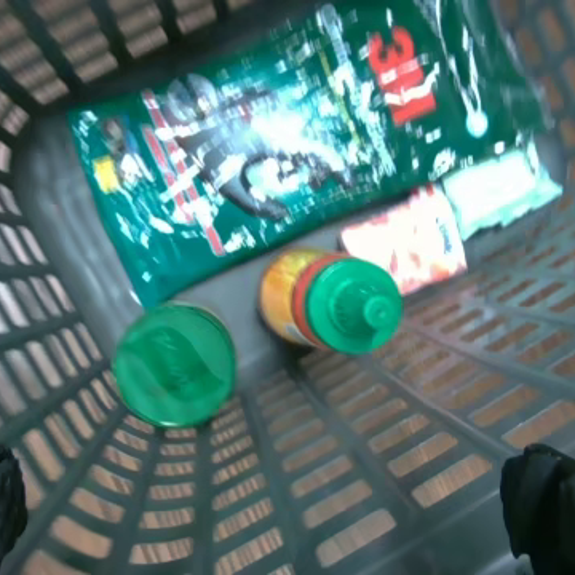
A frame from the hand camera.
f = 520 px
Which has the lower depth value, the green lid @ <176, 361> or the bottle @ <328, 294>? bottle
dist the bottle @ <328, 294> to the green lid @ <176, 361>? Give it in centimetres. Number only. 9.5
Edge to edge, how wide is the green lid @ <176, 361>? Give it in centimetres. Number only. 6.5
